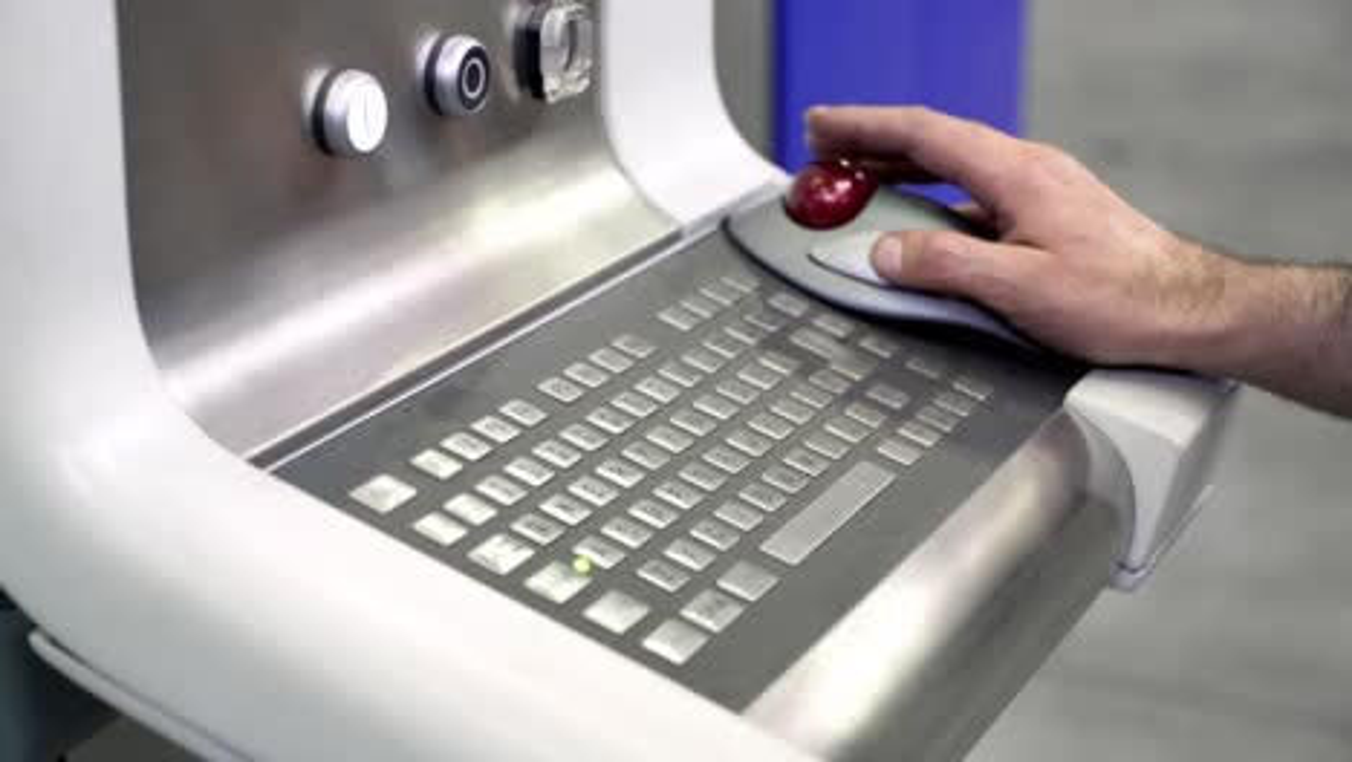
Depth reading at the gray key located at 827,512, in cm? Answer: 103.3 cm
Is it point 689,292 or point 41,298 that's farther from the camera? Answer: point 689,292
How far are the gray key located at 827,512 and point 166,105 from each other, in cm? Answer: 29.7 cm
